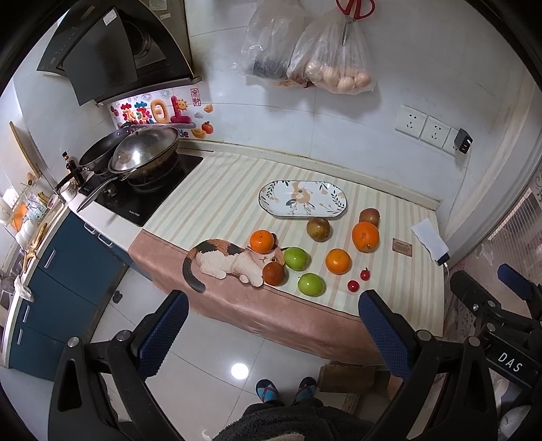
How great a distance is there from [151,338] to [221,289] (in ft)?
1.432

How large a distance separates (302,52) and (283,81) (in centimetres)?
11.4

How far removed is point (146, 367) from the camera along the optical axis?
0.203 ft

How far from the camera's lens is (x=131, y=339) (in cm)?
6.5

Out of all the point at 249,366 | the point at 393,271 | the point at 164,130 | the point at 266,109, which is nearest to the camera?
the point at 393,271

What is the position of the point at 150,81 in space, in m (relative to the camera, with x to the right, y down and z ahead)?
(-0.475, -0.579, 0.549)

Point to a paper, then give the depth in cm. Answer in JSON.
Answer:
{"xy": [432, 243], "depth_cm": 53.7}

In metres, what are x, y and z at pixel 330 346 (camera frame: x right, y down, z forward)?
(0.141, 0.284, 0.435)

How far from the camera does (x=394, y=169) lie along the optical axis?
2.030 ft

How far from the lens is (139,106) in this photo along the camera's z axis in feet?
2.530

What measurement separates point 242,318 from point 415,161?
726mm

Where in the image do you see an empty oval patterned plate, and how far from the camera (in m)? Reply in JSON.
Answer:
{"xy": [302, 202], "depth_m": 0.651}

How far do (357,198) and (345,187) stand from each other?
0.066 m

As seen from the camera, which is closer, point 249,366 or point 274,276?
point 274,276

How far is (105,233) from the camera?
0.602m

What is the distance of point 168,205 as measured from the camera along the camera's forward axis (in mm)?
670

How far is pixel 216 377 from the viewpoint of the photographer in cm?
94.3

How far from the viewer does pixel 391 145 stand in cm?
55.6

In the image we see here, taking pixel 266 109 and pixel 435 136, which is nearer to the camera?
pixel 435 136
